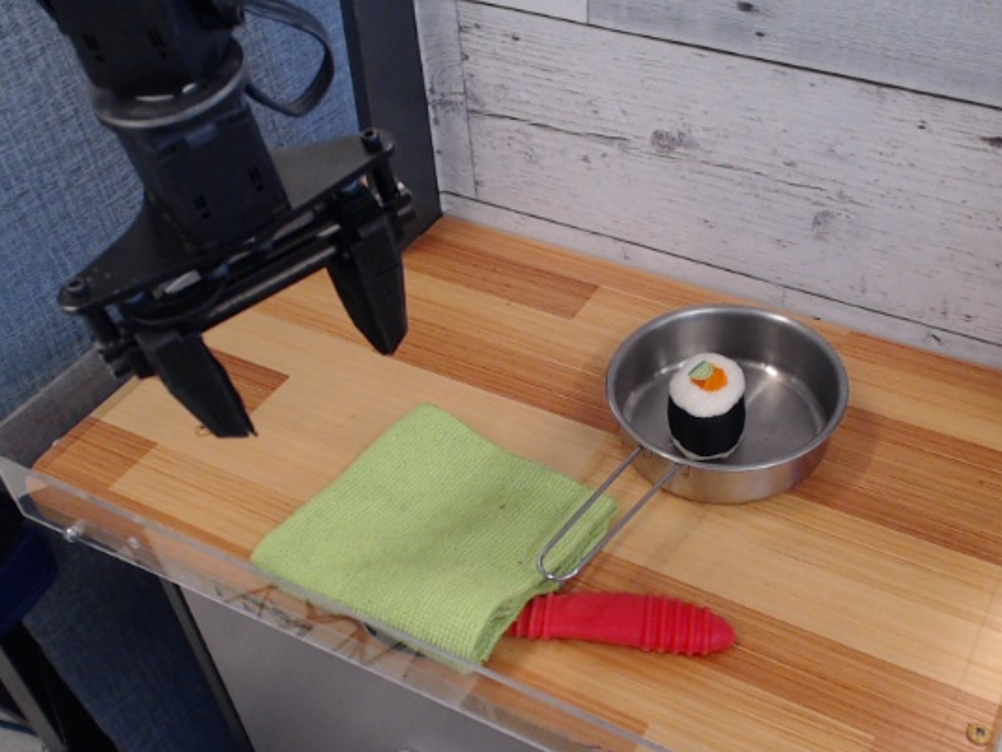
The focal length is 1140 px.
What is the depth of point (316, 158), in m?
0.330
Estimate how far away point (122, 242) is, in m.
0.316
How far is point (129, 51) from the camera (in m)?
0.266
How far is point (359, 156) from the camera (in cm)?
32.8
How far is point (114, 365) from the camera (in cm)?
31.8
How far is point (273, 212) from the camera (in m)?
0.312
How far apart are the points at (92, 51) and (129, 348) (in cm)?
8.4
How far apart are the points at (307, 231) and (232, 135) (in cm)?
5.0
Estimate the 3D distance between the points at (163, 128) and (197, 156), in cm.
1.7
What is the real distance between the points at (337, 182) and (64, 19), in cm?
8.1
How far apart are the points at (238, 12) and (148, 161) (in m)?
0.047
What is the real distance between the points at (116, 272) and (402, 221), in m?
0.084
